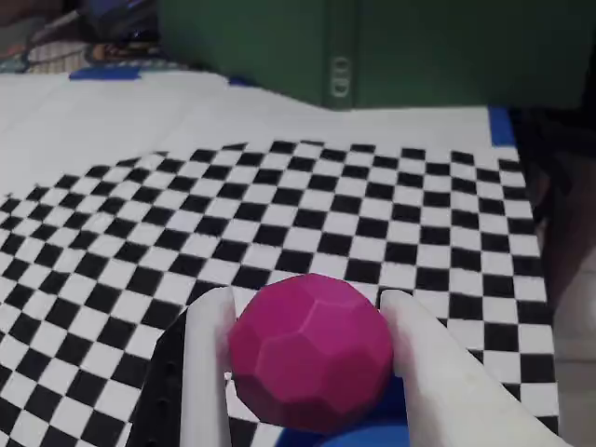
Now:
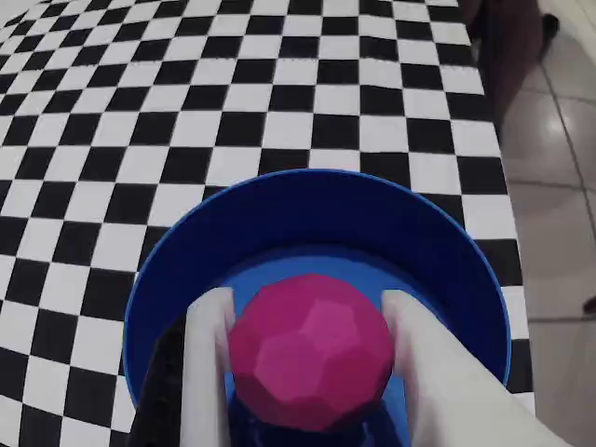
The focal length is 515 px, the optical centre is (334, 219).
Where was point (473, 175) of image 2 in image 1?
[536, 365]
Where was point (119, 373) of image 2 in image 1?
out of view
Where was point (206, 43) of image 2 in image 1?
[324, 235]
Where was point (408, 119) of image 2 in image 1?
[490, 320]
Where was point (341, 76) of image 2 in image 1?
[439, 280]
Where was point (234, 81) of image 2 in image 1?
[350, 275]
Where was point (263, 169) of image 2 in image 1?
hidden
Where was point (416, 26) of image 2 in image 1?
[501, 234]
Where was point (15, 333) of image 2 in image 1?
out of view
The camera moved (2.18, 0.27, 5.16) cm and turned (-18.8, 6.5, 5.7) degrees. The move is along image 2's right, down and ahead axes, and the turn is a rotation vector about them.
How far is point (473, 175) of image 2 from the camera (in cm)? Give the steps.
In image 1: (536, 365)
Lens distortion: too large to triangulate
Depth by eye ≈ 20.6 cm
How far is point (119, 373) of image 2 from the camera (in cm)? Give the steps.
In image 1: out of view, so can't triangulate
Depth by eye ≈ 15.2 cm
